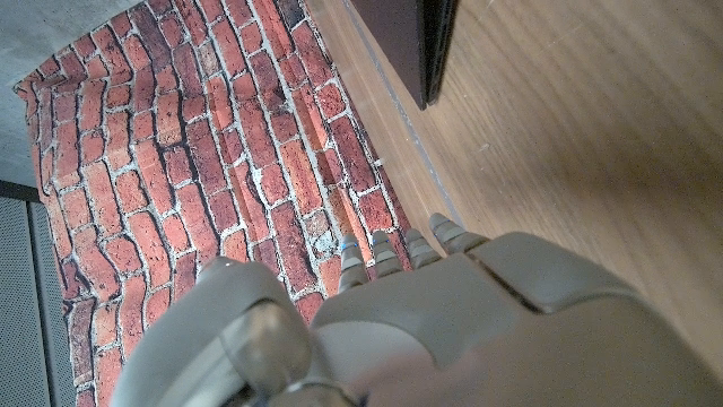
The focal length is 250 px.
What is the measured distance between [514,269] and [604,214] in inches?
3.63

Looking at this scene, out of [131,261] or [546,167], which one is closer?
[546,167]

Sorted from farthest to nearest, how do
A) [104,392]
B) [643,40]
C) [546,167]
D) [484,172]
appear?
[104,392], [484,172], [546,167], [643,40]

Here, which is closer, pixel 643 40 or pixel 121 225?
pixel 643 40

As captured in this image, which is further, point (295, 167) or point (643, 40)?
point (295, 167)

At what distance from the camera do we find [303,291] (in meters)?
0.553

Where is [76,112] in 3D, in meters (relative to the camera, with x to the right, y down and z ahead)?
(-0.785, -0.252, 0.705)

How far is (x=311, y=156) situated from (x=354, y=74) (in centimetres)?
21.1

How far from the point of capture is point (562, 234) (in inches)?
5.81

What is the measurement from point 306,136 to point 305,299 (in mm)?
362

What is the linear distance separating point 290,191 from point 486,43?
1.713ft

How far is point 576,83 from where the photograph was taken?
0.347ft

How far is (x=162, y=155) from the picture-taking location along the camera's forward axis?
0.641 meters

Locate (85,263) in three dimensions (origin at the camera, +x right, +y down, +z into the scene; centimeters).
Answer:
(-66.5, 12.1, 61.8)

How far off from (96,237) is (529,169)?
0.889 m

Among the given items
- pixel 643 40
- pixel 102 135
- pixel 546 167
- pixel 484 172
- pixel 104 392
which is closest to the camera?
pixel 643 40

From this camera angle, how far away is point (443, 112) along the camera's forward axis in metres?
0.222

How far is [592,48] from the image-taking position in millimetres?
96

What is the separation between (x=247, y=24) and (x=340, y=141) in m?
0.451

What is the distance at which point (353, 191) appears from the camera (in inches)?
23.39

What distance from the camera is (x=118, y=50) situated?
0.780 metres

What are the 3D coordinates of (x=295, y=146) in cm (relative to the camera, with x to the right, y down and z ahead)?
(-15.2, -14.7, 63.1)

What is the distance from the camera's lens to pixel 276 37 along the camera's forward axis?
0.712 meters
